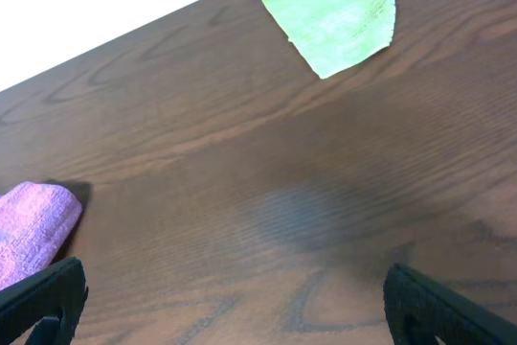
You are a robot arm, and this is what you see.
Q: How far do I shift left or right to line up with the purple cloth located at <11, 235>? [centimetres]
A: Left: 26.2cm.
